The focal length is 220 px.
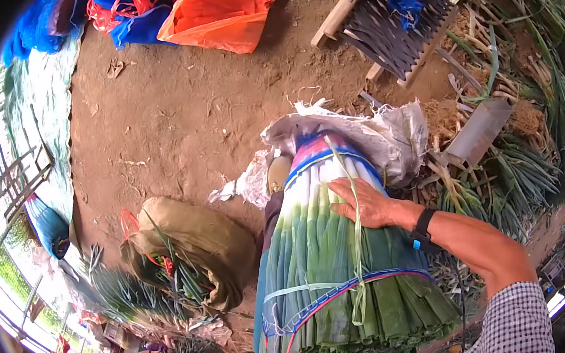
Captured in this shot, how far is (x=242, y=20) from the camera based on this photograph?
1.811 feet

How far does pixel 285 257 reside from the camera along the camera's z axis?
0.452 meters

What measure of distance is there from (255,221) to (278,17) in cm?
82.7

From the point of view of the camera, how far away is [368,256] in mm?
344

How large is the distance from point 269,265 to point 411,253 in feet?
0.988

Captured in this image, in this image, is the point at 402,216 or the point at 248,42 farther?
the point at 248,42

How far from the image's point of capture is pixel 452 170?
0.710 meters

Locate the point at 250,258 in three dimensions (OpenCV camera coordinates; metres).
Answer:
(-0.162, 0.394, 1.035)

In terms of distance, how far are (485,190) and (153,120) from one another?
1.493 metres

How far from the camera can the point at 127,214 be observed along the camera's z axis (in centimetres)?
100.2

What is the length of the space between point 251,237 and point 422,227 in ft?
2.759

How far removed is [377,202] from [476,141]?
1.999 feet

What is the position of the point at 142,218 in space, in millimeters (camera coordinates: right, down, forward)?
(-684, 185, 913)

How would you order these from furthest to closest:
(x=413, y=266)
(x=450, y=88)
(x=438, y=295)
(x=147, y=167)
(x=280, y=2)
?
1. (x=147, y=167)
2. (x=450, y=88)
3. (x=280, y=2)
4. (x=413, y=266)
5. (x=438, y=295)

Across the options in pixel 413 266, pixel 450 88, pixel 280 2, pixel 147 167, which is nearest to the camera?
pixel 413 266

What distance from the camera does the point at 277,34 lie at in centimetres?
62.0

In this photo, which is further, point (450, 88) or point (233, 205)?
point (233, 205)

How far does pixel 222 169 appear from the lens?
2.888ft

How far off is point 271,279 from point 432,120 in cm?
70.8

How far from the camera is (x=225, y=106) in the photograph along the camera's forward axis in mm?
763

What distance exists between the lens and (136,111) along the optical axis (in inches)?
28.83

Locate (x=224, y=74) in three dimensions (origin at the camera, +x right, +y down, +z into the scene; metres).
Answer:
(-0.208, -0.349, 0.695)

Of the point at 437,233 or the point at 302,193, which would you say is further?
the point at 302,193
